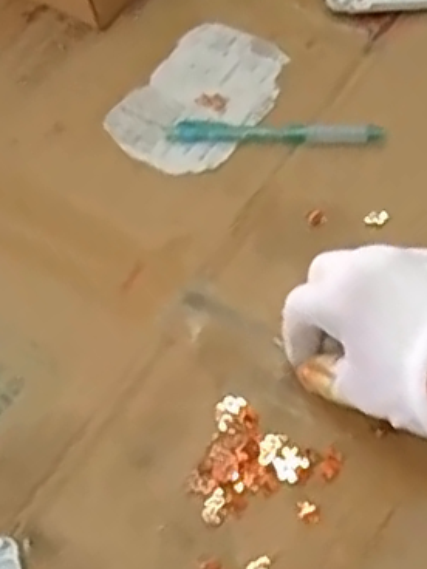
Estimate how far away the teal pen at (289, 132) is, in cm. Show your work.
Edges: (168, 131), (384, 133)
Real size parallel to the image plane ≈ 13.1 cm
Apparent size = √((384 − 168)² + (133 − 131)²) = 216 px
Focal length ≈ 910 px
Distance from the camera = focal length × real size ÷ apparent size = 910 × 13.1 ÷ 216 = 55.2 cm
